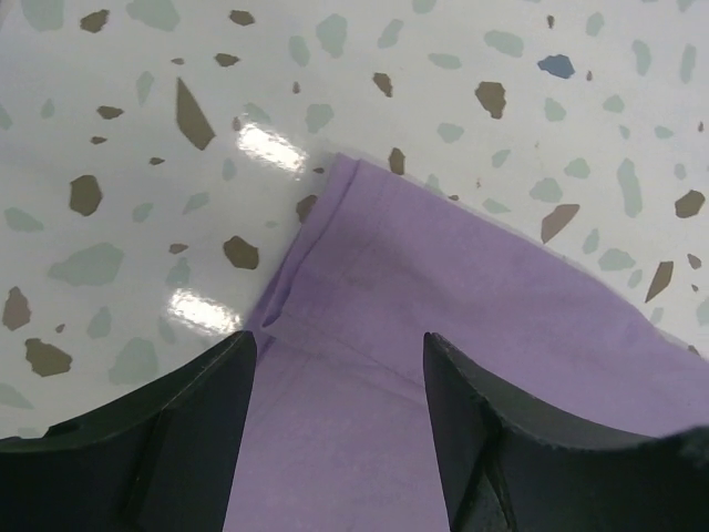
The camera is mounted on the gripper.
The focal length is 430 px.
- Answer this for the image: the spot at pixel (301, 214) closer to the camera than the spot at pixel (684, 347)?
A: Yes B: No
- A
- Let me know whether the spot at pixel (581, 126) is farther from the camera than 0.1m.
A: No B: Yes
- B
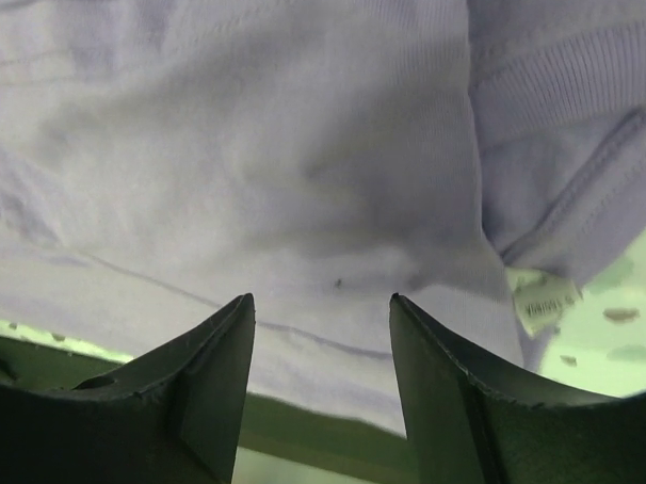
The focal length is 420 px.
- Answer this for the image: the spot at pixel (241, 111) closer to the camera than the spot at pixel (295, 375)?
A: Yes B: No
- A
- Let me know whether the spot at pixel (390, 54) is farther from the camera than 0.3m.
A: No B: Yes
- A
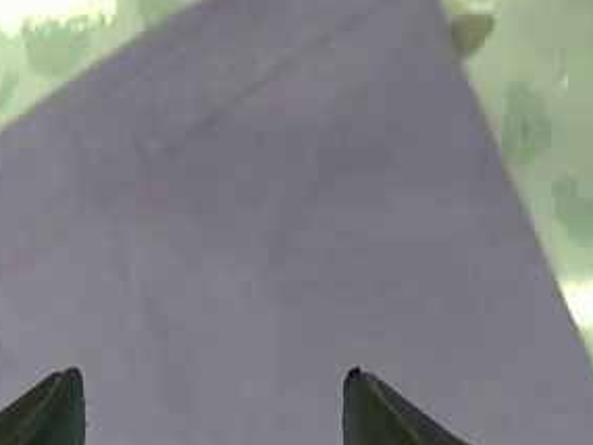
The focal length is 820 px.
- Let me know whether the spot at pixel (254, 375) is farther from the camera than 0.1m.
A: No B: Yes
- B
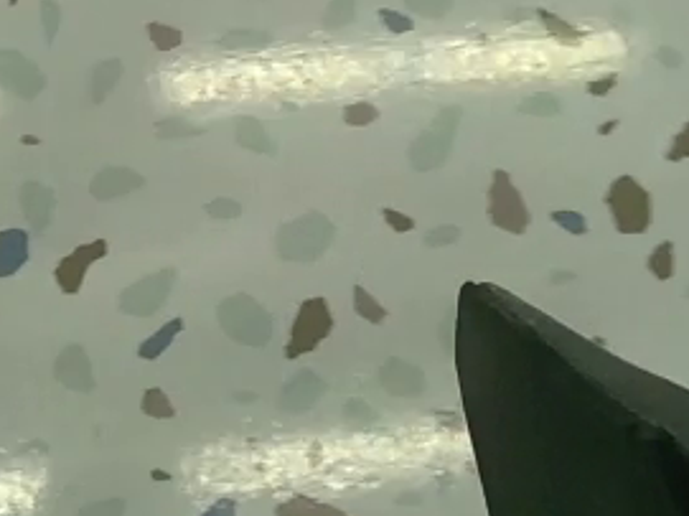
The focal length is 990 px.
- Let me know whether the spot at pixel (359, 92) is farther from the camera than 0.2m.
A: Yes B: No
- A
